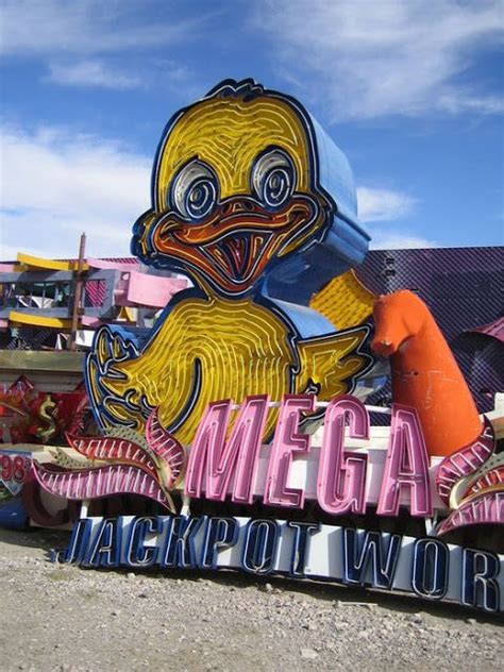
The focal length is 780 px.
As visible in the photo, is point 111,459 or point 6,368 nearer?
point 111,459

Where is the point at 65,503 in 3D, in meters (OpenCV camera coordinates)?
(-2.35, 2.11, 9.81)

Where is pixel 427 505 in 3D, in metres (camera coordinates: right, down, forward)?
(1.65, 1.59, 7.29)

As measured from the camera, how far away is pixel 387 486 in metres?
7.41

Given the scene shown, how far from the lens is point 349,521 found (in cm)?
827

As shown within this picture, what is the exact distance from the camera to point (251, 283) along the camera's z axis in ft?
30.0

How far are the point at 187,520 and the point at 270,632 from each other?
211cm

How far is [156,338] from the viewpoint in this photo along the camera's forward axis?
31.9 ft

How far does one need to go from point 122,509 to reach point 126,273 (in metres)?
8.72

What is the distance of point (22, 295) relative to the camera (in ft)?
63.6

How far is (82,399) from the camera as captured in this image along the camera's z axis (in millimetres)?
12398

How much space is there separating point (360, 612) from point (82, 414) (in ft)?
21.8

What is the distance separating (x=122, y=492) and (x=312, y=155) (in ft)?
14.3

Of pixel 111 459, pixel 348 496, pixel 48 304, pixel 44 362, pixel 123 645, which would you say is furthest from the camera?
pixel 48 304

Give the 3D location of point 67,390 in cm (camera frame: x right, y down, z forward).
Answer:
(-344, 102, 1449)

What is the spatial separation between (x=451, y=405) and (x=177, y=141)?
4.82 meters

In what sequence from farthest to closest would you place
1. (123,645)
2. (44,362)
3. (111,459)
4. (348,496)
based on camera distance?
1. (44,362)
2. (111,459)
3. (348,496)
4. (123,645)

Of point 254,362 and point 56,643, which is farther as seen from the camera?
point 254,362

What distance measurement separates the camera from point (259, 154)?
9.24 m

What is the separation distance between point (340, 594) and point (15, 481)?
496 centimetres

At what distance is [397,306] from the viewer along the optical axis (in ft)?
26.8

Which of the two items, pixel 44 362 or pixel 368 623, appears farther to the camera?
pixel 44 362

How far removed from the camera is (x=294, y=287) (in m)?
9.55
